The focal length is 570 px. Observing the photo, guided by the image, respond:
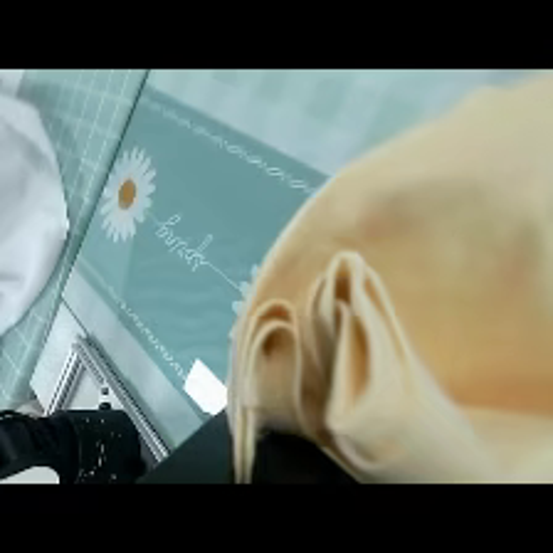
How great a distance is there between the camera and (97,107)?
816 mm

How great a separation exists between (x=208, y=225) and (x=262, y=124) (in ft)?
0.385

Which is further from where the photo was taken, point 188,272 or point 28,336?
point 28,336

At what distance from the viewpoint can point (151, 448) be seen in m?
0.606

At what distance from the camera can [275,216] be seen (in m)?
0.528

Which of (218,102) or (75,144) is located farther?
(75,144)

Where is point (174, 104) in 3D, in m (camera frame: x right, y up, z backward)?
(-0.079, 0.241, -0.675)

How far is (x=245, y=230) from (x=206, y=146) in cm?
12.6

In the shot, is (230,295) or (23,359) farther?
(23,359)

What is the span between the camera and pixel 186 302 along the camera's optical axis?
24.15 inches

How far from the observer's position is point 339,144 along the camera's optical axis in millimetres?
482

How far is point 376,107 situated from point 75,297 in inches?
20.12

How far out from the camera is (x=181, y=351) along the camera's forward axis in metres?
0.607

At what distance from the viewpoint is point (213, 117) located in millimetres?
615

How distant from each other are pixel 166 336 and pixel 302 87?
11.64 inches

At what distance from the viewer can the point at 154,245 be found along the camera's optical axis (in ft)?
2.209

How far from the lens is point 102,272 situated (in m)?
0.758

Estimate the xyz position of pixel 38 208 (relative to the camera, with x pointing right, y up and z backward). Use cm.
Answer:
(-31.3, 15.3, -87.7)

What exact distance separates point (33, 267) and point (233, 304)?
44.2 cm

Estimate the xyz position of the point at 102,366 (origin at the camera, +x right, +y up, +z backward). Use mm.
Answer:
(-172, -74, -707)

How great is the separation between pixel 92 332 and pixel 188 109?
314 mm
